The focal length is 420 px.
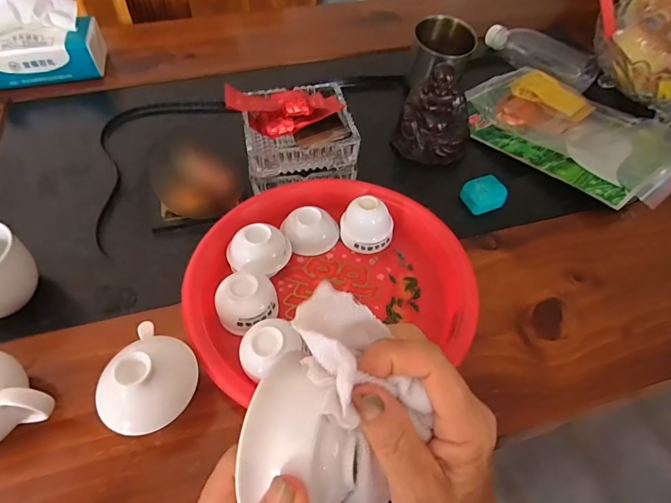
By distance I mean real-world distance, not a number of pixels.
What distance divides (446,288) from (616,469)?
0.887 metres

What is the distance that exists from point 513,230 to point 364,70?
36.9 centimetres

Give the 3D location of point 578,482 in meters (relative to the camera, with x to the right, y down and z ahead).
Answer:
(0.550, 0.522, 0.953)

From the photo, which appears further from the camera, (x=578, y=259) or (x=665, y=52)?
(x=665, y=52)

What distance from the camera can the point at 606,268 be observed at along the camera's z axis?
418 mm

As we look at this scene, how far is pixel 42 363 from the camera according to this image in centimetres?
35.7

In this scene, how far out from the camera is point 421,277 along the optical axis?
0.410 meters

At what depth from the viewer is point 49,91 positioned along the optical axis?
60.7 centimetres

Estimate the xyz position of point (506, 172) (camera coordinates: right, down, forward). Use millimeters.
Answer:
(208, -97, 515)

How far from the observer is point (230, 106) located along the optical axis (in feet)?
1.536

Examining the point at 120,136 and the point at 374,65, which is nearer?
the point at 120,136

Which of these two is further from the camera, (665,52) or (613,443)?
(613,443)

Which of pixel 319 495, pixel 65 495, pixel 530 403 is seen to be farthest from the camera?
pixel 530 403

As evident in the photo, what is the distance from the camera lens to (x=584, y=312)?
1.289ft

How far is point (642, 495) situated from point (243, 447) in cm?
111.9

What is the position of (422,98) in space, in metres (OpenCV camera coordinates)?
(0.108, -0.189, 0.521)

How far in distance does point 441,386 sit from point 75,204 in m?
0.458

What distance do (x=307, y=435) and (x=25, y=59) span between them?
661 mm

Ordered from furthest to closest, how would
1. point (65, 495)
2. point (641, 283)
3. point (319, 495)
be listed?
point (641, 283)
point (65, 495)
point (319, 495)

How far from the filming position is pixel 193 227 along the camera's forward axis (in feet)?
1.546

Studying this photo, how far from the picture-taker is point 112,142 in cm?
54.3

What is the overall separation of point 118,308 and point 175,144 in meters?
0.243

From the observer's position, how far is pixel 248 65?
66.7 cm
